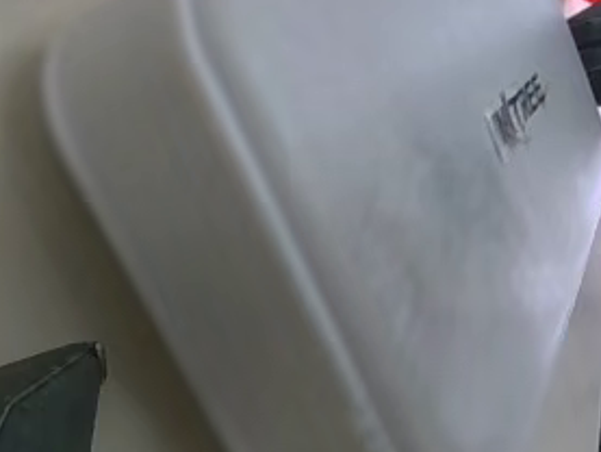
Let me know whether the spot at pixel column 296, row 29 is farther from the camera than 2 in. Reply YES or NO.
YES

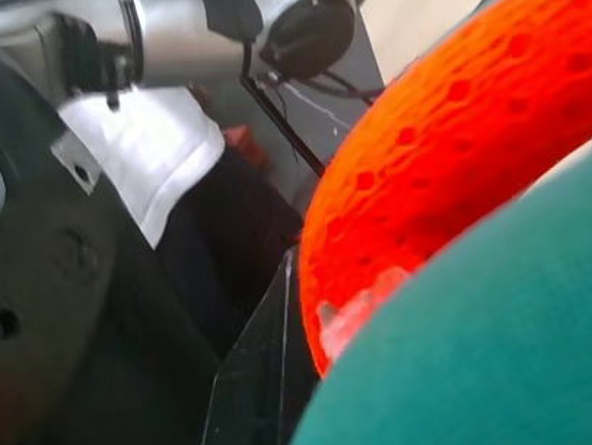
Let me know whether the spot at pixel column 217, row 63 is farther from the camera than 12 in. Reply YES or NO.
YES

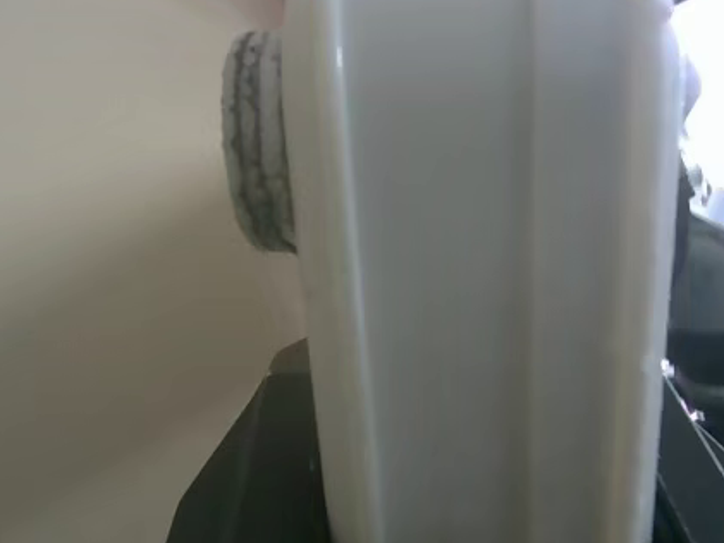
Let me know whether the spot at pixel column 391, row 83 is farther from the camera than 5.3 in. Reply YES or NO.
NO

